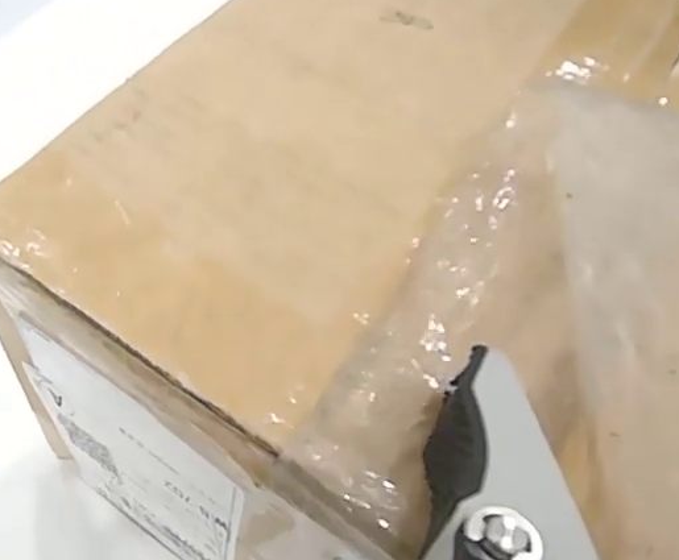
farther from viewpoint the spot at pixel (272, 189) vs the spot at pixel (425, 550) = The spot at pixel (272, 189).
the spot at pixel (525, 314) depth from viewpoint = 0.151 m.
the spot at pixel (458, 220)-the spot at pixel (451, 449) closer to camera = The spot at pixel (451, 449).
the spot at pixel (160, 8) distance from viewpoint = 0.458 m.
